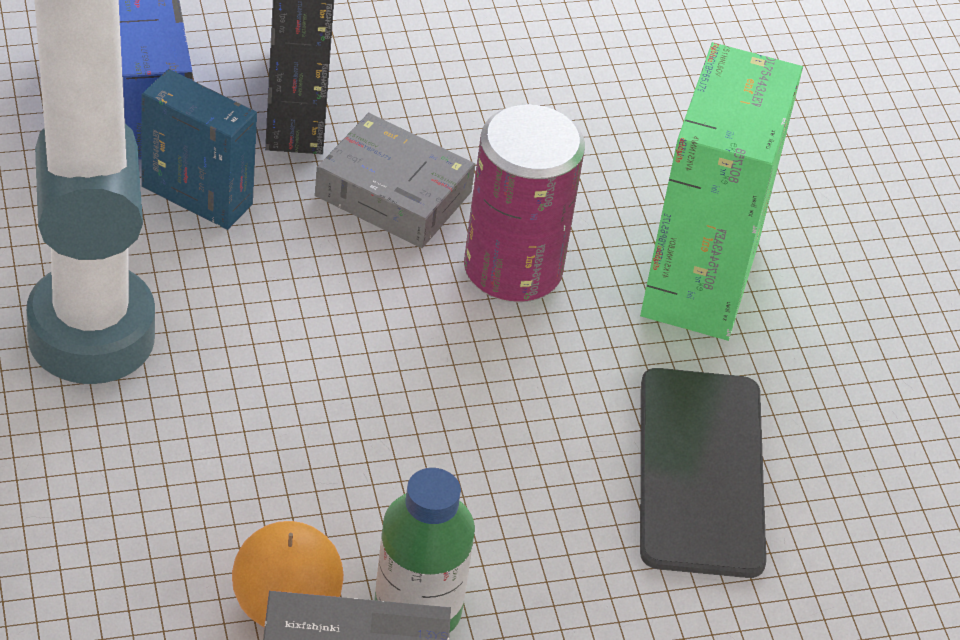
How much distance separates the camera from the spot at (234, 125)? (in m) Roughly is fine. about 1.7 m
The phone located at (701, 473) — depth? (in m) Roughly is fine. about 1.6 m
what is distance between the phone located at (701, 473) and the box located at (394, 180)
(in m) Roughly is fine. about 0.3 m
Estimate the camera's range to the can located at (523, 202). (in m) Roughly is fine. about 1.6 m
